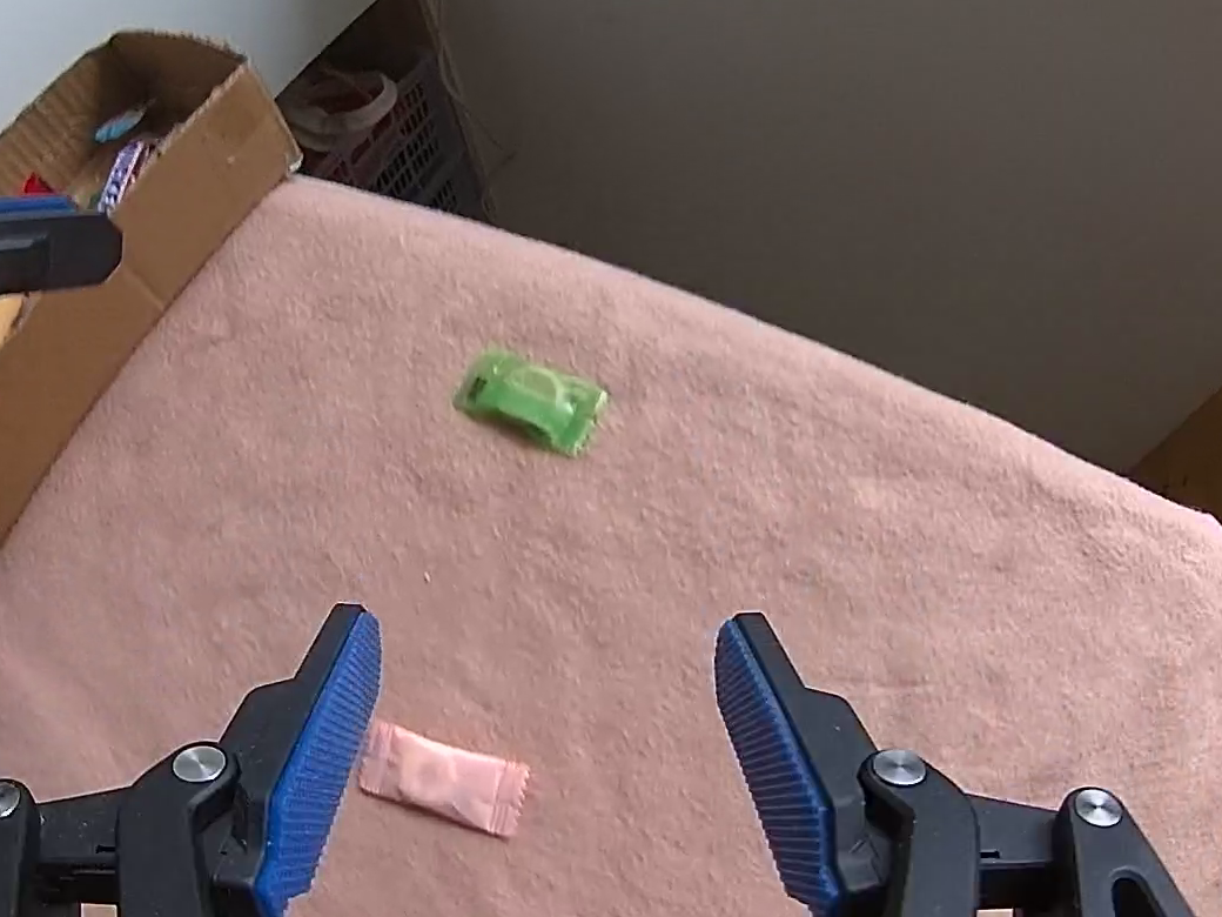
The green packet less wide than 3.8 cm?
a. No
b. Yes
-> b.
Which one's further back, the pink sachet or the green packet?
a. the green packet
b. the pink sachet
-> a.
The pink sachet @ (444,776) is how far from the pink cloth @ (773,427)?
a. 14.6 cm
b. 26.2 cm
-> a.
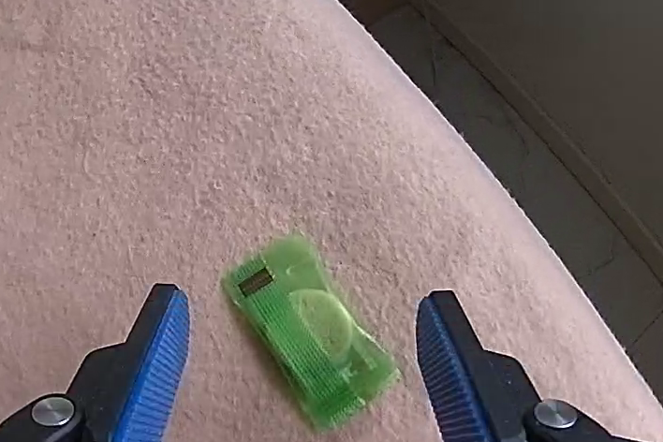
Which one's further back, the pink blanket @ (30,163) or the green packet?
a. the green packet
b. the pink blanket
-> b.
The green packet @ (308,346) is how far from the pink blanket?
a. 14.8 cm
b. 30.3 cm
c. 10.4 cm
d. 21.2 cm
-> c.
